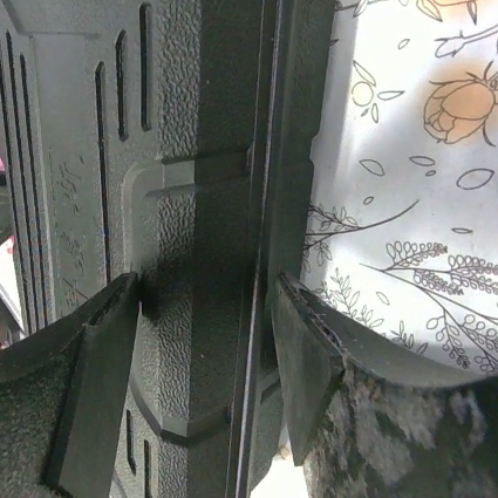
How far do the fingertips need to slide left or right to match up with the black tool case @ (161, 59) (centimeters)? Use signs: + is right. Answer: -1.1
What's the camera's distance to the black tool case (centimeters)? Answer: 11.4
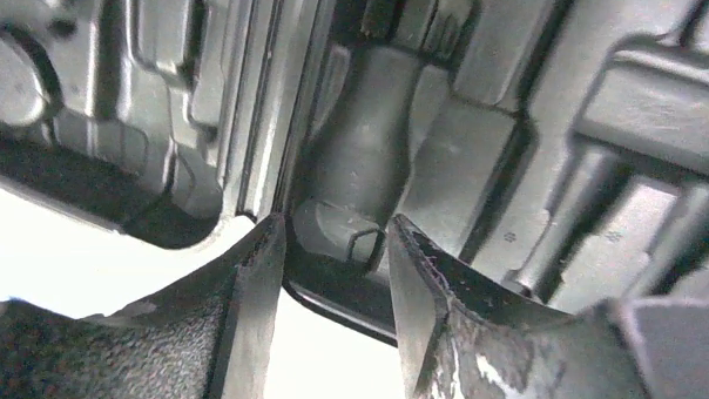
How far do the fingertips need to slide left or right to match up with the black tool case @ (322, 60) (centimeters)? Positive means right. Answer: -0.4
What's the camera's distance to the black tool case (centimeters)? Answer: 13.4
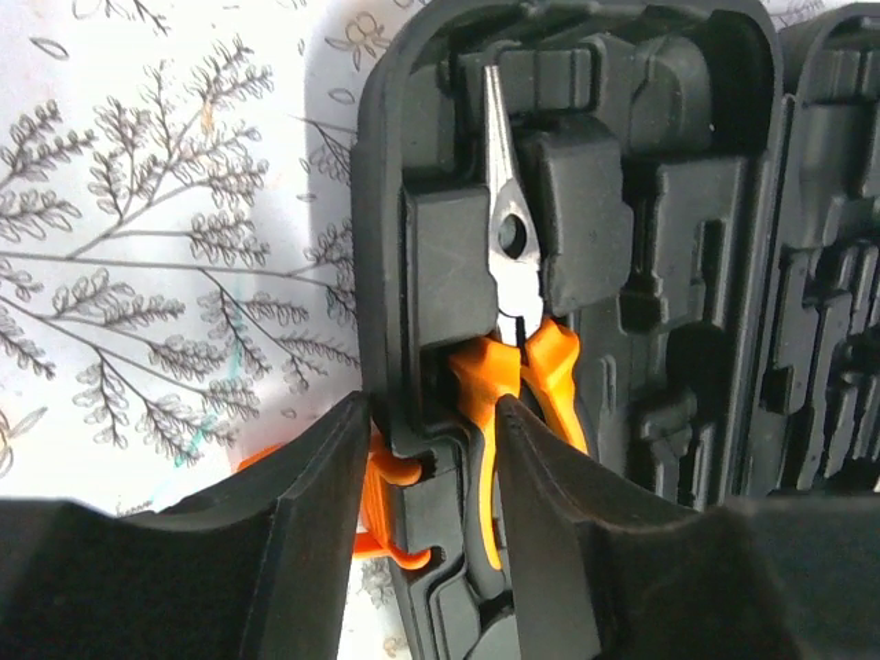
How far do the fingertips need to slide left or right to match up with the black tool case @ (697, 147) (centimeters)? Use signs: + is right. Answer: +9.3
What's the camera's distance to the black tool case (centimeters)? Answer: 18.5
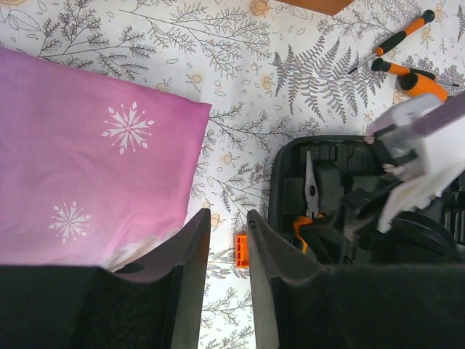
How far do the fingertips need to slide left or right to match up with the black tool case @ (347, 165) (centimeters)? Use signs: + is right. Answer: +14.2
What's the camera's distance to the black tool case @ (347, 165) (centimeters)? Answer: 34.1
